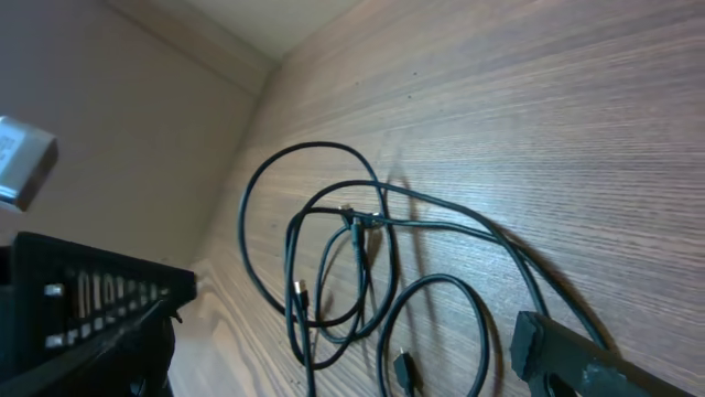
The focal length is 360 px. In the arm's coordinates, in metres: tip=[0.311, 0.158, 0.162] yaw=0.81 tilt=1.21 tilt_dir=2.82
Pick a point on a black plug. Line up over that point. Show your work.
Black plug: pixel (402, 362)
Where the gripper would land: (591, 382)
Error right in the picture ~ -0.129 m
Error up in the picture ~ 0.025 m
Picture right, in the arm's axes = (cos(yaw), sin(yaw)) = (cos(0.81), sin(0.81)) = (0.689, 0.724)
Picture up, in the arm's axes = (-sin(yaw), cos(yaw)) = (-0.724, 0.689)
Move = error right * picture right + error up * picture up = -0.129 * (0.689, 0.724) + 0.025 * (-0.724, 0.689) = (-0.107, -0.076) m
Goal = tip + move = (0.311, 0.158) + (-0.107, -0.076) = (0.204, 0.082) m
Distance to move = sqrt((-0.107)**2 + (-0.076)**2) = 0.131 m
Lined up already (within 0.02 m)? 0.131 >= 0.02, so no
